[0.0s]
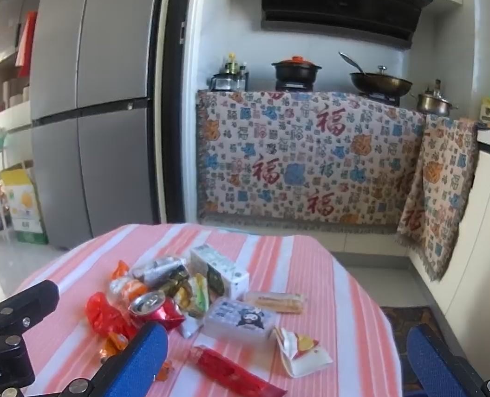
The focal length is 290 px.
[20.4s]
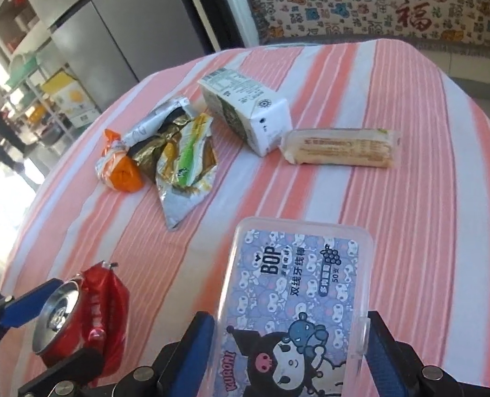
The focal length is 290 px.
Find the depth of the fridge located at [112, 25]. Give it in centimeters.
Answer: 97.6 cm
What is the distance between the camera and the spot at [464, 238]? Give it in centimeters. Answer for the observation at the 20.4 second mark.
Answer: 14.4 cm
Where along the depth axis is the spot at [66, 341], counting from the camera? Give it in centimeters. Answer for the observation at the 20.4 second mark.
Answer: 11.7 cm
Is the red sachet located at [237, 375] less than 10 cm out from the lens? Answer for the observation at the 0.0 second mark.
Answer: No
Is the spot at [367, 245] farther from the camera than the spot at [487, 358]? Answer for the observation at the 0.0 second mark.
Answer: Yes
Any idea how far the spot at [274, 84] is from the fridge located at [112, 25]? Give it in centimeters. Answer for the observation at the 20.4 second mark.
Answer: 109.4 cm
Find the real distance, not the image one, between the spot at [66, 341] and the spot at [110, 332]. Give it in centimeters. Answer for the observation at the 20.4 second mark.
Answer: 2.7 cm
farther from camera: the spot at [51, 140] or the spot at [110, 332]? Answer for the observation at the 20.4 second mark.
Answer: The spot at [51, 140]
